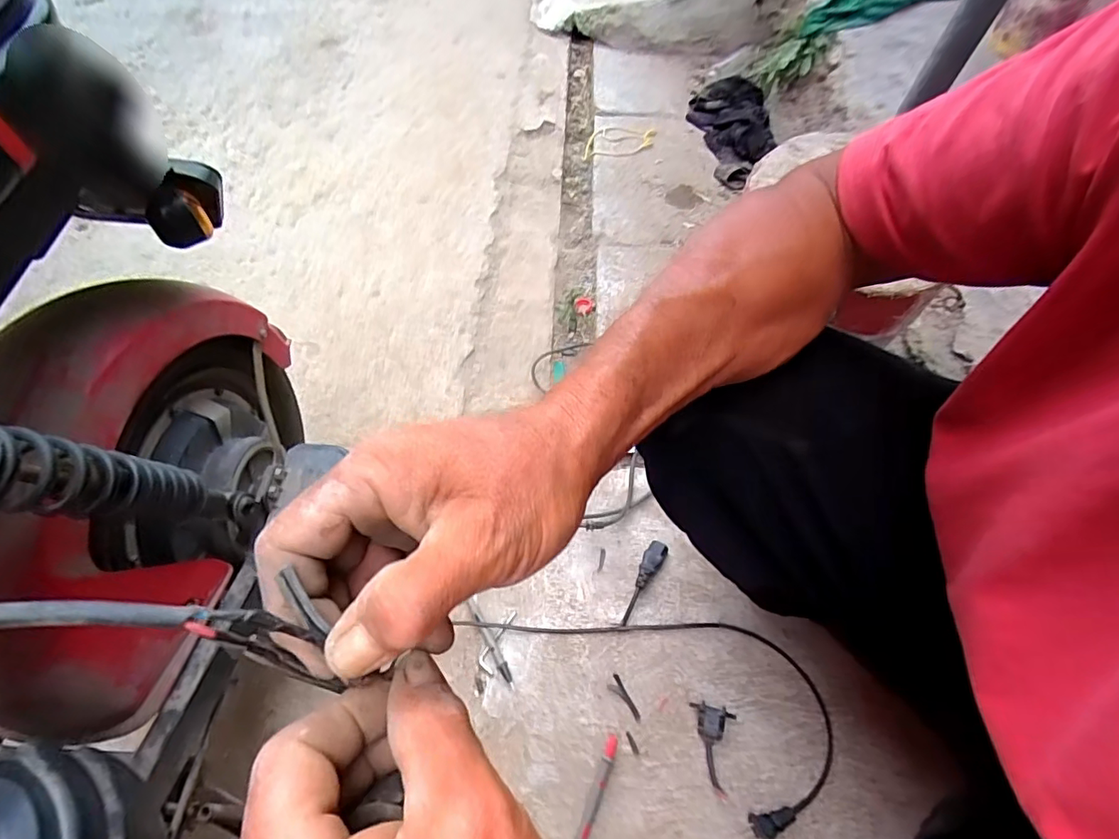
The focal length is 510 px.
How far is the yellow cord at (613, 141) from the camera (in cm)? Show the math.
Opposite edges: (585, 144), (654, 138)
Physical size ≈ 18.5 cm
Apparent size = √((654 − 585)² + (144 − 138)²) = 69 px
Depth = focal length × physical size / apparent size = 510 × 18.5 / 69 = 136.7 cm
